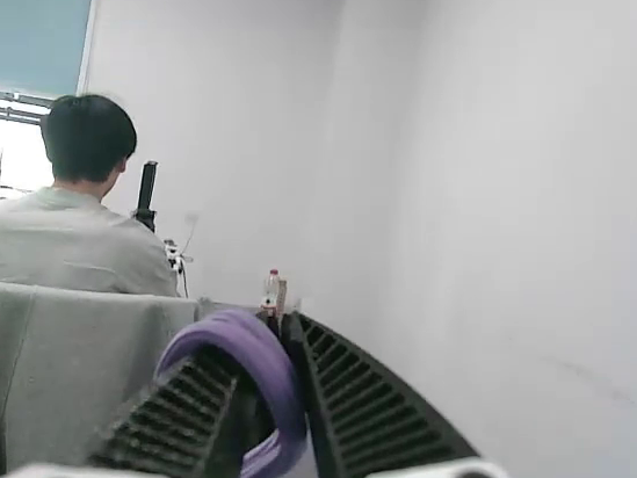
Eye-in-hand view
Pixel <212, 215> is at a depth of 212.3 cm.
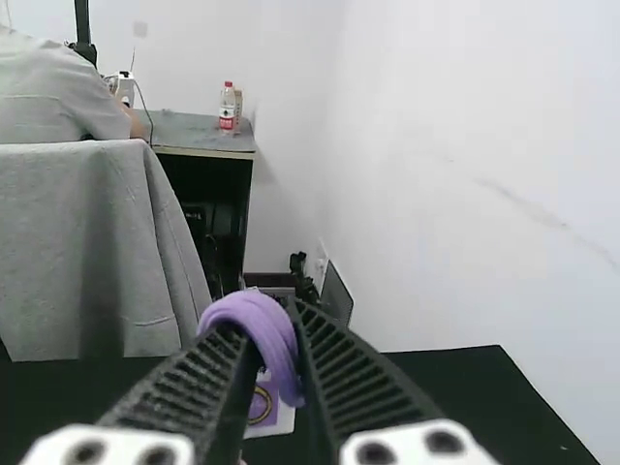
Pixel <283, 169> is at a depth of 181.6 cm.
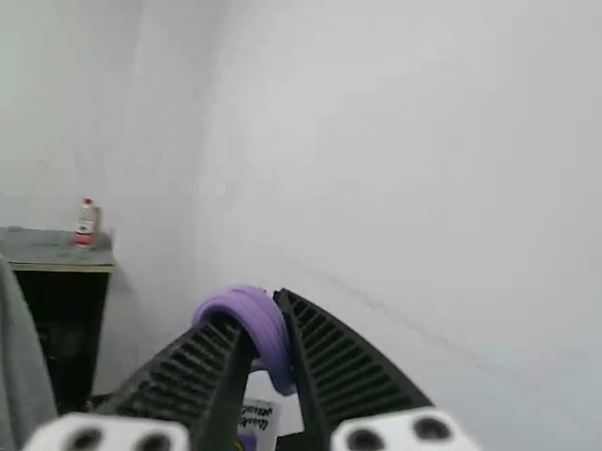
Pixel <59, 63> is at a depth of 173.4 cm.
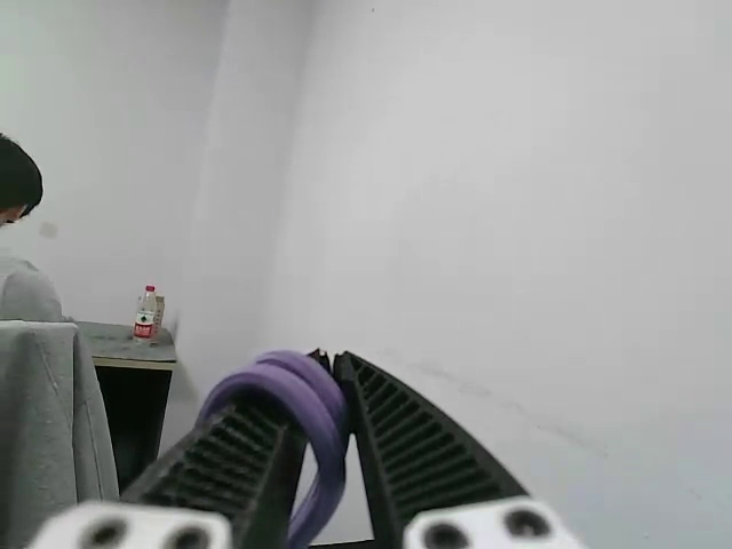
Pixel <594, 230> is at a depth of 68.0 cm.
